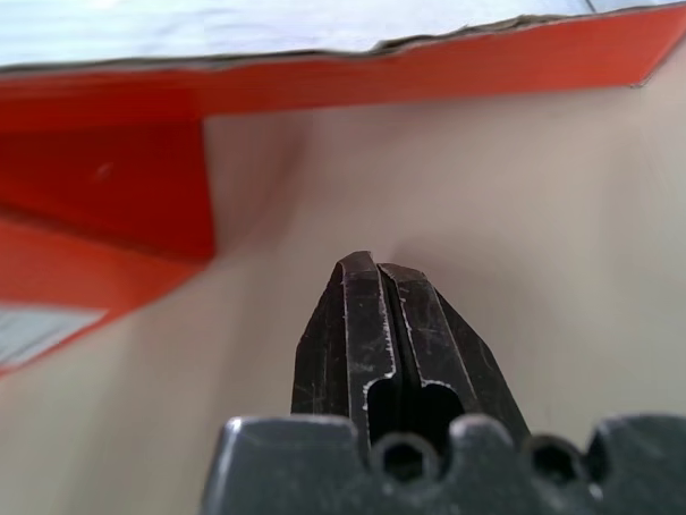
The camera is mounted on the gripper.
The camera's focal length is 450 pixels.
How far is pixel (505, 264) from where the picture was taken?
A: 54 millimetres B: 339 millimetres C: 184 millimetres D: 99 millimetres
D: 99 millimetres
Which sits further from the lens, pixel (327, 368) or pixel (290, 208)?
A: pixel (327, 368) B: pixel (290, 208)
B: pixel (290, 208)
I'd like to know the distance between pixel (140, 298) and pixel (290, 208).
A: 82 millimetres B: 51 millimetres
B: 51 millimetres
